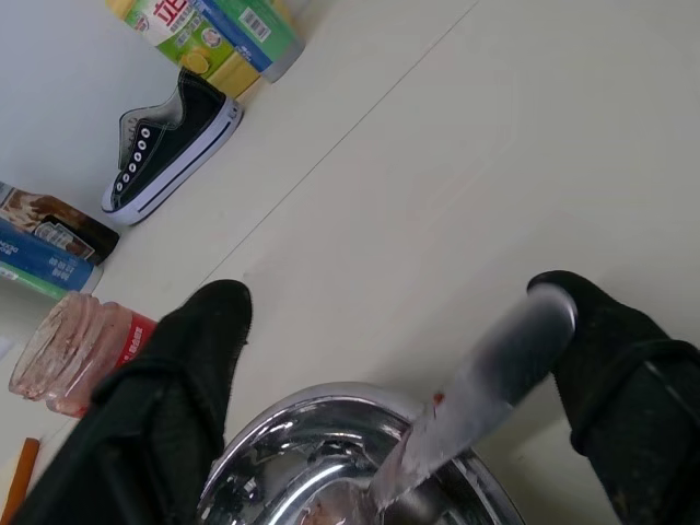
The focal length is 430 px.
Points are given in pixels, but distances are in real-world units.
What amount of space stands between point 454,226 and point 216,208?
0.28 metres

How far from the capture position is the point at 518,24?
8.82 inches

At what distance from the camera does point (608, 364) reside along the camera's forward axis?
0.07m

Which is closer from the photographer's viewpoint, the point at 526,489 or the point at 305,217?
the point at 526,489

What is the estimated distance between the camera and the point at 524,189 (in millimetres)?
163

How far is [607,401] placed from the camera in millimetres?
70

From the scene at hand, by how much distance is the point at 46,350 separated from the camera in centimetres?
20.5

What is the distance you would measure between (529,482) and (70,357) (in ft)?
0.67

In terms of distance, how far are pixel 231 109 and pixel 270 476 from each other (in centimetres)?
43.3

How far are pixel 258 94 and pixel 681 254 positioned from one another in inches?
19.14

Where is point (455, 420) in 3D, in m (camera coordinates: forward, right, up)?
(0.077, 0.020, -0.029)

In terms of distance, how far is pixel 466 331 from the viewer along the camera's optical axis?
148mm

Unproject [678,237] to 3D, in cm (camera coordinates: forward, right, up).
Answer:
(11.7, 9.1, 0.6)

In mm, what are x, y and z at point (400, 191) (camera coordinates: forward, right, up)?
(217, 28, 35)

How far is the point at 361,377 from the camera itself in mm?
172

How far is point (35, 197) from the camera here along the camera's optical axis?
57.1 centimetres

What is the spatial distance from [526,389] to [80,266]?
624mm

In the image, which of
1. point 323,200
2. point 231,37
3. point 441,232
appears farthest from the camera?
point 231,37

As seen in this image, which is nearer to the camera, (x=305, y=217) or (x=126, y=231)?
(x=305, y=217)

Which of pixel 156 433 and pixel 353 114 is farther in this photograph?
pixel 353 114

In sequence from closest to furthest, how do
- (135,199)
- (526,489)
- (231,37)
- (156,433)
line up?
(156,433) → (526,489) → (231,37) → (135,199)

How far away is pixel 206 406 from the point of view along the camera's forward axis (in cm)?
7.2

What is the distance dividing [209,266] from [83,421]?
11.42 inches
